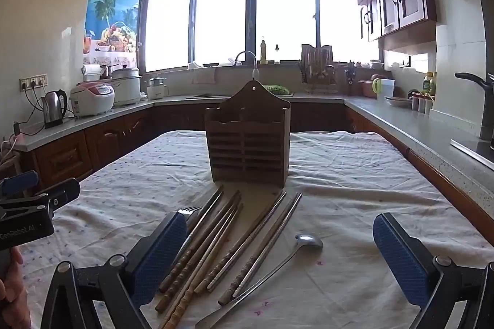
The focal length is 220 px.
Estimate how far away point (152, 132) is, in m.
1.54
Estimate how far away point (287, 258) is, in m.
0.22
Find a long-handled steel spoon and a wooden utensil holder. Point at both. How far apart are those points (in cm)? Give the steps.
Long-handled steel spoon: at (208, 322), depth ≈ 14.2 cm
Wooden utensil holder: at (248, 127), depth ≈ 37.0 cm
Gap in the image plane ≈ 18.5 cm
Depth gap = 37.0 - 14.2 = 22.8 cm
Distance = sqrt(gap in the image plane^2 + depth gap^2) = sqrt(18.5^2 + 22.8^2) = 29.4 cm
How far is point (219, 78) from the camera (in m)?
1.94
